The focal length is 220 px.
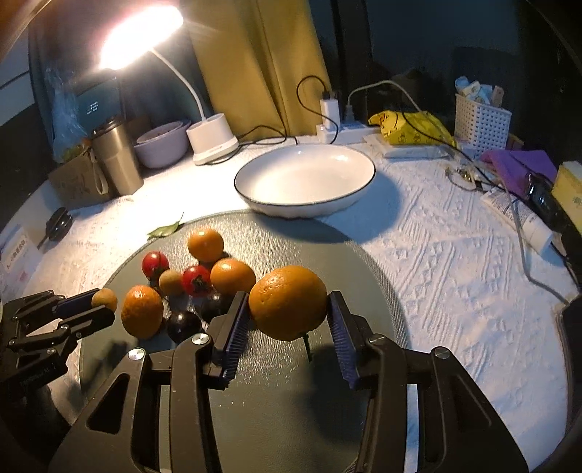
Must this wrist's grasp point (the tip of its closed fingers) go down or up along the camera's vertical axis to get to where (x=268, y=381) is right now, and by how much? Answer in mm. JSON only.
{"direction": "down", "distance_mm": 57}

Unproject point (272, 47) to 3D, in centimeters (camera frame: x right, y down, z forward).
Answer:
(-2.8, -35.7, 30.7)

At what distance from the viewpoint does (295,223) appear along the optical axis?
0.763 ft

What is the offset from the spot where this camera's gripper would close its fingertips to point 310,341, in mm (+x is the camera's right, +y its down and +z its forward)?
(14, 34, 13)

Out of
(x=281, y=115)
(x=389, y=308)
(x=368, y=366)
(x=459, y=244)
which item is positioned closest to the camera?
(x=368, y=366)

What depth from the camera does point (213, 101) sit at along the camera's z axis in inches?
16.08

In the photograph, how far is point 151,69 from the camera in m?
0.360

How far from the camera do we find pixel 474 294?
0.447 feet

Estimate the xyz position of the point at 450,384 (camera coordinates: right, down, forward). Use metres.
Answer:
(0.051, 0.046, 0.045)

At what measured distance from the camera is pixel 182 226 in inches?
10.34

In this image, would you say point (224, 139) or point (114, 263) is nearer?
point (114, 263)

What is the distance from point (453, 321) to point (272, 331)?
13.7 cm

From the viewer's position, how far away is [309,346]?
13.8 centimetres

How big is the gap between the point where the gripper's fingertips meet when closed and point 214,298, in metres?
0.059

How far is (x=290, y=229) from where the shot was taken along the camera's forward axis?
8.96 inches

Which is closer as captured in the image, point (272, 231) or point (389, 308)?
point (389, 308)

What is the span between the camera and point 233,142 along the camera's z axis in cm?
42.3

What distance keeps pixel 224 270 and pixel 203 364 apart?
0.100m

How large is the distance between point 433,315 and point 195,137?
0.490 meters

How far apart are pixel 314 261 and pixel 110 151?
41.4 cm

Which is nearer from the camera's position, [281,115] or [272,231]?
[272,231]

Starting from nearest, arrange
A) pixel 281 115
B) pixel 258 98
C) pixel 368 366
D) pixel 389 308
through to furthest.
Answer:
pixel 368 366 → pixel 389 308 → pixel 258 98 → pixel 281 115

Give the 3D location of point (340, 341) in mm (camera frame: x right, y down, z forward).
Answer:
(22, 44, 87)

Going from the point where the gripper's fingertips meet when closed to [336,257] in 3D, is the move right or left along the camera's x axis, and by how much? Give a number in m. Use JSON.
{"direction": "right", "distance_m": 0.041}

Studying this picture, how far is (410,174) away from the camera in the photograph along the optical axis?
0.280 metres

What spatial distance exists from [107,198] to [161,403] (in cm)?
44.3

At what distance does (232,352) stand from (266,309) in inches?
1.17
